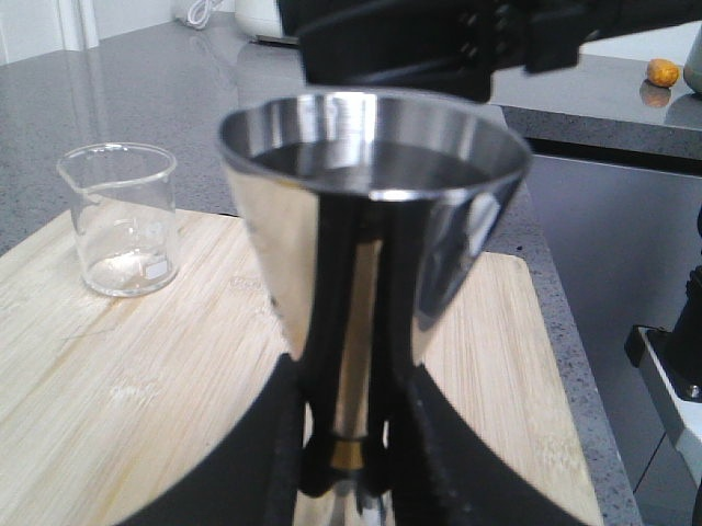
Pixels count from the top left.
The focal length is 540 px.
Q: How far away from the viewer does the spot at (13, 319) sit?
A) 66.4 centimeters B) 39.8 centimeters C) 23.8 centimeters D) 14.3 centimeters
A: C)
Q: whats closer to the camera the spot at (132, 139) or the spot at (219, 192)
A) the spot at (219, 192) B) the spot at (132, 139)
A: A)
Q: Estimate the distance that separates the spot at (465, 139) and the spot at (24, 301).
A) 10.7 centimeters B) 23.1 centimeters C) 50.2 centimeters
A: B)
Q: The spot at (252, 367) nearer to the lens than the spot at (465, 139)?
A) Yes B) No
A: B)
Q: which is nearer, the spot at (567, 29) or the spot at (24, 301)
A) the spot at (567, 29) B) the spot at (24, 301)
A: A)
